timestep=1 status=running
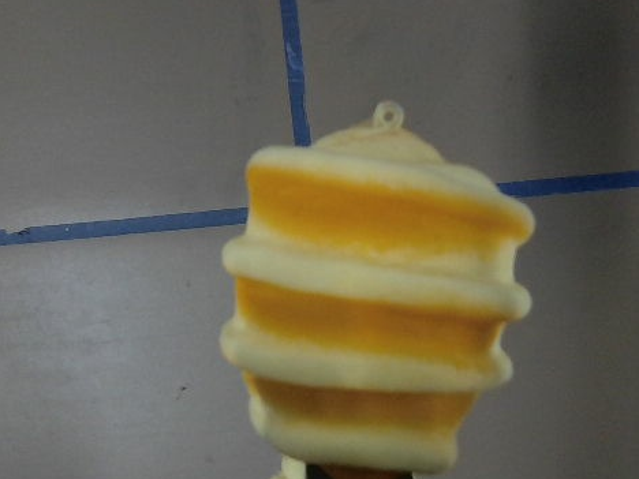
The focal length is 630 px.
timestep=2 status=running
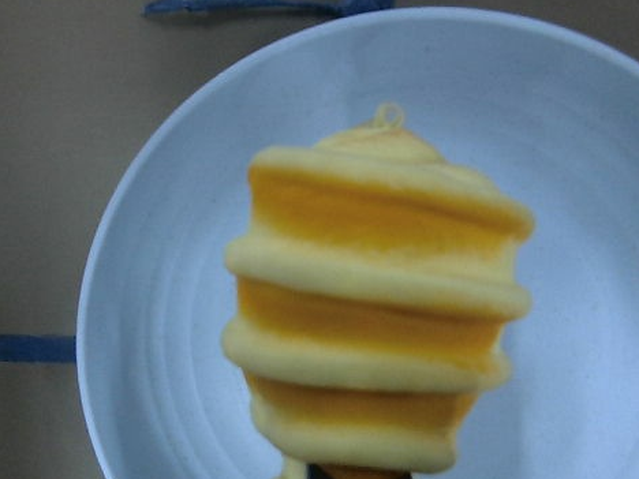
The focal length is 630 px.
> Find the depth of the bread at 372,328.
11.3 cm.
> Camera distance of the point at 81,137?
20.8 cm.
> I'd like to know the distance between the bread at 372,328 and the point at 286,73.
10.1 cm.
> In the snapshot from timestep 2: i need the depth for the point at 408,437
11.6 cm.
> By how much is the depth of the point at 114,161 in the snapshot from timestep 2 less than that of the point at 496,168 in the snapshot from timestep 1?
17.5 cm.
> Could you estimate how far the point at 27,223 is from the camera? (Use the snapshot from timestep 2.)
21.6 cm.
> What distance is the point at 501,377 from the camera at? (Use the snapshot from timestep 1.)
12.3 cm.
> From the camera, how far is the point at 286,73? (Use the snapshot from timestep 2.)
18.8 cm.
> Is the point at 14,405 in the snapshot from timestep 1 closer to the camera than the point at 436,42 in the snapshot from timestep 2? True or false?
False.
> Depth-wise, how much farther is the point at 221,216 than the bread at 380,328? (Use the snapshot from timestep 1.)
27.6 cm.
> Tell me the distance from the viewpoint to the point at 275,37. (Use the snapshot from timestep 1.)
36.9 cm.
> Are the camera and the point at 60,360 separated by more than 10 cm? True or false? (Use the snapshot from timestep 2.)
True.
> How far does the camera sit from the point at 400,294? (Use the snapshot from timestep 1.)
11.2 cm.
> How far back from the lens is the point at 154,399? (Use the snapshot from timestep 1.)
41.4 cm.
